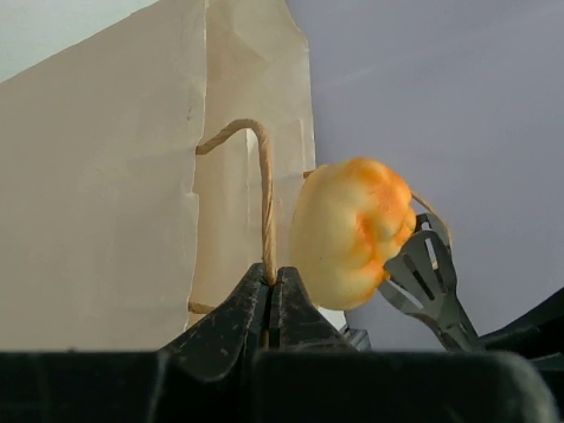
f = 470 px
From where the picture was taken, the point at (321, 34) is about 34.4 in away.
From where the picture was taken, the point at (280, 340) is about 3.3 in away.
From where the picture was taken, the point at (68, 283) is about 9.9 in away.
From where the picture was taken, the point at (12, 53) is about 18.3 in away.
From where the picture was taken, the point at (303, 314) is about 3.9 in away.
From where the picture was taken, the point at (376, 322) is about 37.8 in away.
